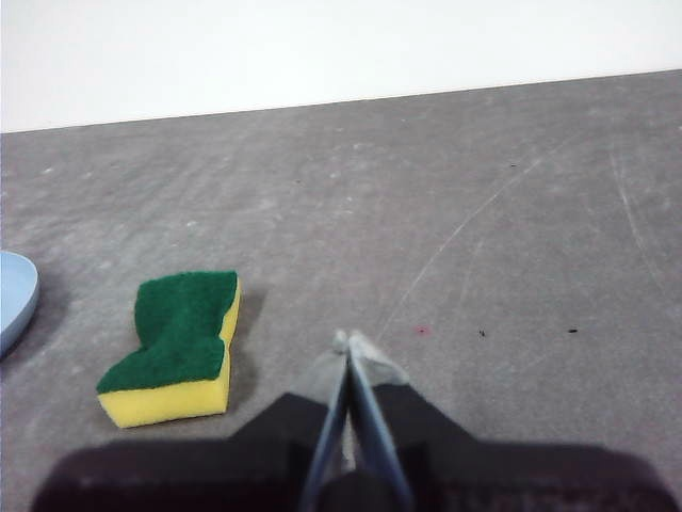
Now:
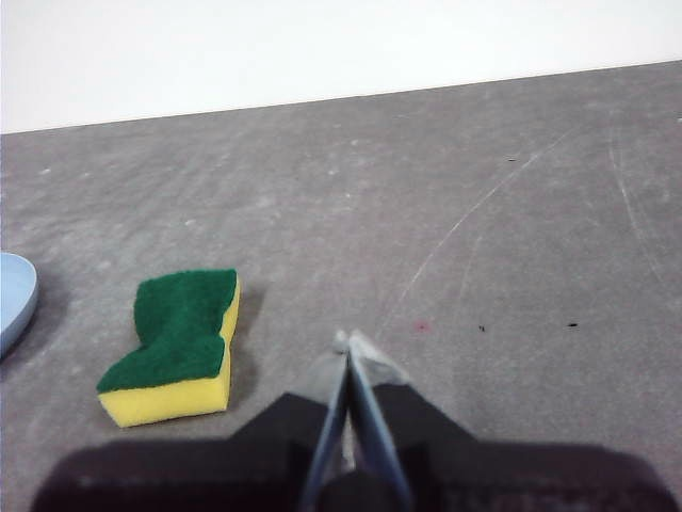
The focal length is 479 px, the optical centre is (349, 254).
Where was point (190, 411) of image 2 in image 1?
[189, 412]
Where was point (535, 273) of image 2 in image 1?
[535, 279]
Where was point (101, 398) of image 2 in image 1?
[101, 398]
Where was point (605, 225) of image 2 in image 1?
[606, 232]
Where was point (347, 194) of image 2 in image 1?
[349, 198]
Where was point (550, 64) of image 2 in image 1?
[552, 71]
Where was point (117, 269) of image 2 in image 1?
[118, 269]
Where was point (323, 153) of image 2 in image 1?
[325, 156]
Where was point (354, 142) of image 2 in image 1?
[356, 146]
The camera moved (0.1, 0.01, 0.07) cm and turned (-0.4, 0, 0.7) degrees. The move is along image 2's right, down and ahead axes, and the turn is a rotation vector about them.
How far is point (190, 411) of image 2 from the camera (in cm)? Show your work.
Same point in image 1: (189, 412)
Lens distortion: small
Corrected for the turn = (189, 412) rotated by (0.4, 0, -0.7) degrees = (191, 410)
Parallax in x = 191 − 190 = 1 px, too small to triangulate
Depth ≈ 26.6 cm
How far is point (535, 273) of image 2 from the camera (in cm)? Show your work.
Same point in image 1: (535, 279)
Lens distortion: small
Corrected for the turn = (535, 279) rotated by (0.4, 0, -0.7) degrees = (535, 273)
Parallax in x = 535 − 535 = 0 px, too small to triangulate
Depth ≈ 33.7 cm
